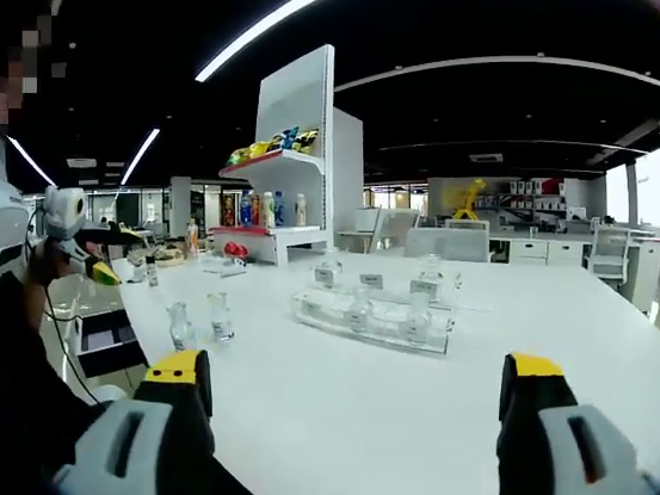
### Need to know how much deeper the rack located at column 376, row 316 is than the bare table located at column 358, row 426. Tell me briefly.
About 21.7 cm.

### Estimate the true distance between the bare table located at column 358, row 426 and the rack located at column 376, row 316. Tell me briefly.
Roughly 23.7 cm.

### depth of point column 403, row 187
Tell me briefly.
About 556.5 cm from the camera.

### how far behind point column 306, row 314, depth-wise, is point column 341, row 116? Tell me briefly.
284.6 cm behind.

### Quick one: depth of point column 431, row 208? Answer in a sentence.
It's about 566.4 cm away.

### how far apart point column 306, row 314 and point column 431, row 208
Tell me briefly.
Roughly 579.8 cm.

